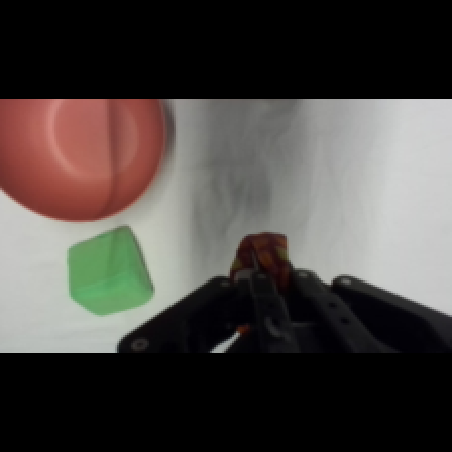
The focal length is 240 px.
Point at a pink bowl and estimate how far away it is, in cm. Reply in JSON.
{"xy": [79, 156], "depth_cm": 27.8}
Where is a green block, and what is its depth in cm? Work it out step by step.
Location: (109, 271)
Edges: (94, 237), (118, 312)
Size in the image = sqrt((118 - 94)**2 + (312 - 237)**2) = 79 px
Physical size ~ 9.8 cm
Distance = focal length * physical size / size in the image = 240 * 9.8 / 79 = 29.8 cm
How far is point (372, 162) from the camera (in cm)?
30.3
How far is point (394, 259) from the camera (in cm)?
33.8
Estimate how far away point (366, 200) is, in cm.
31.4
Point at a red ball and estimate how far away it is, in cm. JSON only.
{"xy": [265, 253], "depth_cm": 13.8}
